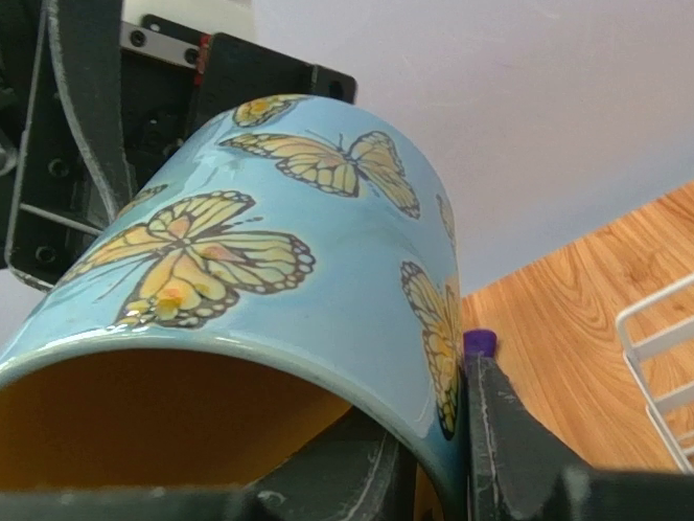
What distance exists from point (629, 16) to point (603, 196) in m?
0.20

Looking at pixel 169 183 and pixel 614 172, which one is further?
pixel 614 172

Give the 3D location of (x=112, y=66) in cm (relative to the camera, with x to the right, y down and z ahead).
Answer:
(-7.5, -6.3, 23.5)

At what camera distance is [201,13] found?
283 mm

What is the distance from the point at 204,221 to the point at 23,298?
78.0cm

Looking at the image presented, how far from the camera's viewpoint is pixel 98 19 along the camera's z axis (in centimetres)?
23.5

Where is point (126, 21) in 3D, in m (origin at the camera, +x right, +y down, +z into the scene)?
(-0.082, -0.090, 0.272)

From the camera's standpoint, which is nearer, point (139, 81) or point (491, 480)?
point (491, 480)

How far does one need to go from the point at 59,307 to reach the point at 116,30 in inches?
6.25

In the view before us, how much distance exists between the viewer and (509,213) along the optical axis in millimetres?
780

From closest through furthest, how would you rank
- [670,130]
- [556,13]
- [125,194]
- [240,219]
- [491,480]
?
1. [491,480]
2. [240,219]
3. [125,194]
4. [556,13]
5. [670,130]

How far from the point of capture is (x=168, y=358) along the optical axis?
161mm

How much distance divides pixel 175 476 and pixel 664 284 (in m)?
0.55

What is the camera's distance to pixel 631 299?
1.968ft

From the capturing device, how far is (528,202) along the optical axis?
0.78 meters

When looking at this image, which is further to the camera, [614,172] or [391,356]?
[614,172]

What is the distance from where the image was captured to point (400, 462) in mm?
96

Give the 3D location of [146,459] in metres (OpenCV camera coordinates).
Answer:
(-0.043, 0.043, 0.151)

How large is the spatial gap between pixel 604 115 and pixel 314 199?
678 mm

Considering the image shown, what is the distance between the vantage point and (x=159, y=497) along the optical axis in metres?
0.04

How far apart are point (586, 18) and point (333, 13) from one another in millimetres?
258

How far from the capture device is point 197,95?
0.891 feet

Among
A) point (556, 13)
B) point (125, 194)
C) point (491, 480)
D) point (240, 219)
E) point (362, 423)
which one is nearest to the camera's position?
point (491, 480)
